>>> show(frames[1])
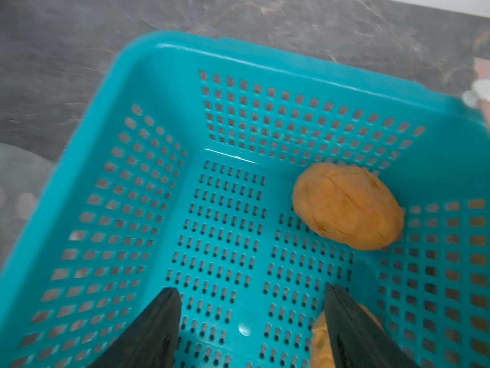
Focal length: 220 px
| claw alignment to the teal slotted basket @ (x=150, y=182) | left 8.8cm, up 0.0cm |
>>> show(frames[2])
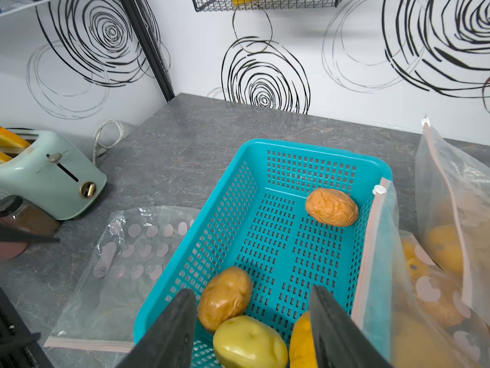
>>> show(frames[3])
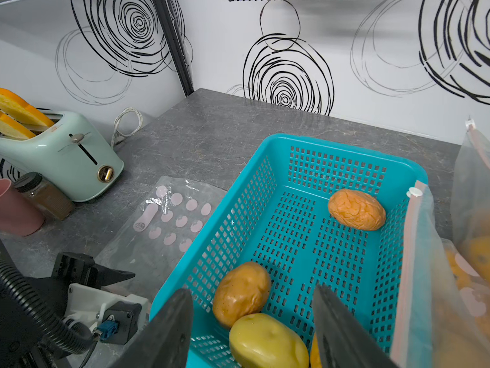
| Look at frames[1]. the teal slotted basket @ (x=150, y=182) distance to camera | 18.2cm |
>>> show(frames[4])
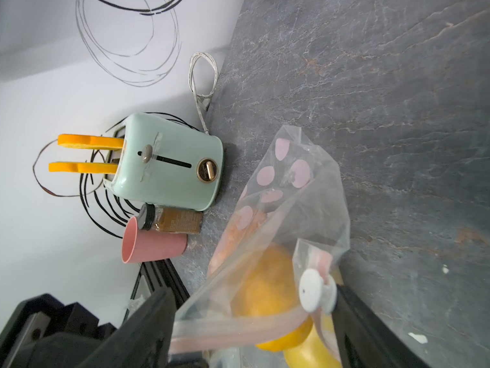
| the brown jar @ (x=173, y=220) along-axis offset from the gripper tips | 24.6cm |
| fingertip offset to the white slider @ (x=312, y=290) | right 2.4cm, up 1.0cm, back 0.4cm |
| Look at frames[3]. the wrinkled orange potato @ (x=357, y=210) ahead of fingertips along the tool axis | 23.0cm |
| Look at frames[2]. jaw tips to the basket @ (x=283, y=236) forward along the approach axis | 25.0cm |
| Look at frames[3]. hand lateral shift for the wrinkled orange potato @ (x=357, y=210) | right 16.9cm |
